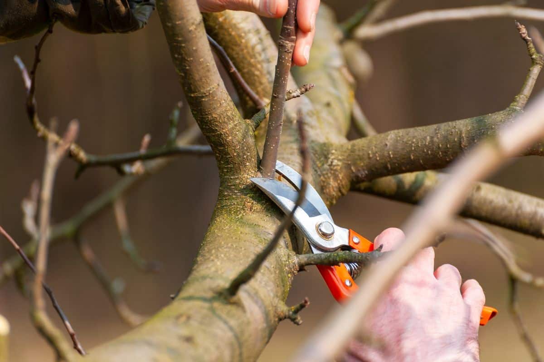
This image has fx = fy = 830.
[request] I'm curious how long the curved steel blade at (x=302, y=214) is. A rough figure will do. Spell it out.
[reply] eight centimetres
[request] length the pruning shears at (x=324, y=231) please
A rough figure will do. Spell it out.
[reply] twenty centimetres
[request] How long is the red plastic grip at (x=350, y=286) from one end to the other? A rough figure will do. Spell it out.
[reply] thirteen centimetres
[request] What distance separates the red plastic grip at (x=350, y=286) from the camera? A rough figure will do. Spell it out.
[reply] fifty-nine centimetres
